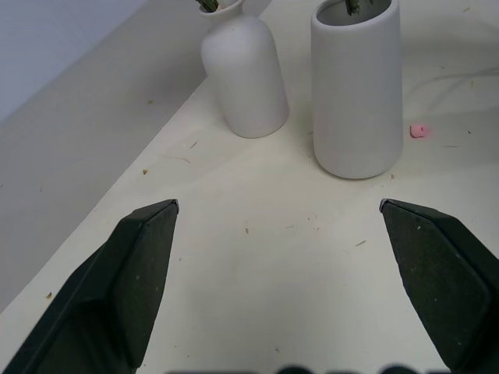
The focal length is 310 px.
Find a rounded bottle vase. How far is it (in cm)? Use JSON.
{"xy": [244, 75], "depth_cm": 29.0}
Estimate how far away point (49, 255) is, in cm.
34.0
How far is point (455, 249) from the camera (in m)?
0.07
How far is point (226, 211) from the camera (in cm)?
31.2
